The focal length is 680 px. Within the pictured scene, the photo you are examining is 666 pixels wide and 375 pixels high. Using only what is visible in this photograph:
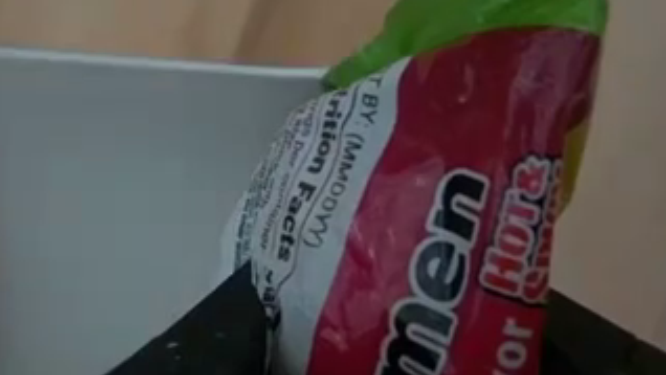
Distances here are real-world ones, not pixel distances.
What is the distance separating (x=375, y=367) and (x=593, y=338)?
0.025 meters

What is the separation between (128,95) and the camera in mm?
176

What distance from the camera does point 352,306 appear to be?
7.9cm

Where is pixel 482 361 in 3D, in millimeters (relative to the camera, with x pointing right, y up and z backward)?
(16, -19, -73)

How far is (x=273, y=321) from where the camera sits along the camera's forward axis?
8.6cm

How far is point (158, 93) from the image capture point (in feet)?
0.579

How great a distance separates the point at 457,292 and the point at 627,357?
0.73 inches

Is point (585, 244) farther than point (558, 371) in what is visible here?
Yes

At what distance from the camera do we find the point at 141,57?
0.581ft

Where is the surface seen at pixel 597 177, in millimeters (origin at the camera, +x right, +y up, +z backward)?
(71, 3, -183)

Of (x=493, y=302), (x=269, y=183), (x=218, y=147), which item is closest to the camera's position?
(x=493, y=302)

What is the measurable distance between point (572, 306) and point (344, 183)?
32 mm

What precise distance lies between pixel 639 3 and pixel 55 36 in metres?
0.153

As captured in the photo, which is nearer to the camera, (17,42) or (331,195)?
(331,195)

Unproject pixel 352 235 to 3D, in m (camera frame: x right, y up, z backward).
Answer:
(0.002, -0.006, -0.081)

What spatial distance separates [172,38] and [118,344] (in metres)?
0.085

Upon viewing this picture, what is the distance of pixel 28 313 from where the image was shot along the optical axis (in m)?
0.188

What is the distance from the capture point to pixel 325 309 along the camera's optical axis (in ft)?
0.264

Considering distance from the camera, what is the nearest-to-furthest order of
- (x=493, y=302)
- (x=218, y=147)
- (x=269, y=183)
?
(x=493, y=302)
(x=269, y=183)
(x=218, y=147)

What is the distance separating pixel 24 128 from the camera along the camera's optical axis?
0.177m

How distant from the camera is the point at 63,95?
17.6 centimetres

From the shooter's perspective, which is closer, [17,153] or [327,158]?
[327,158]

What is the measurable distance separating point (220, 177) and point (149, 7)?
0.048 meters
